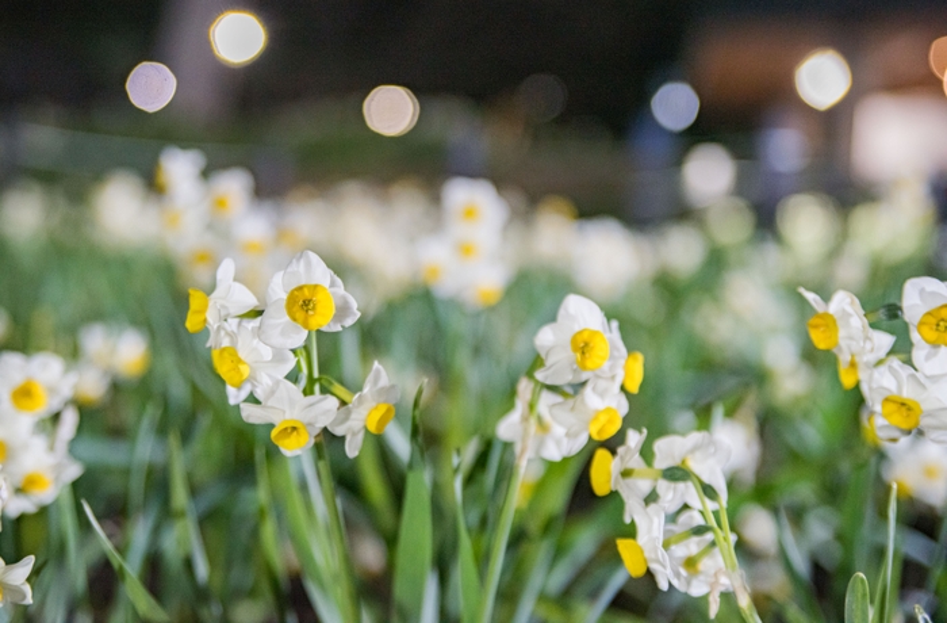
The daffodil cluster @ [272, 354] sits 16.3 in from the camera.
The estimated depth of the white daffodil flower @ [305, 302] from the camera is 15.9 in.
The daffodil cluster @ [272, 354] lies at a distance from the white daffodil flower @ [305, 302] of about 1.0 in.
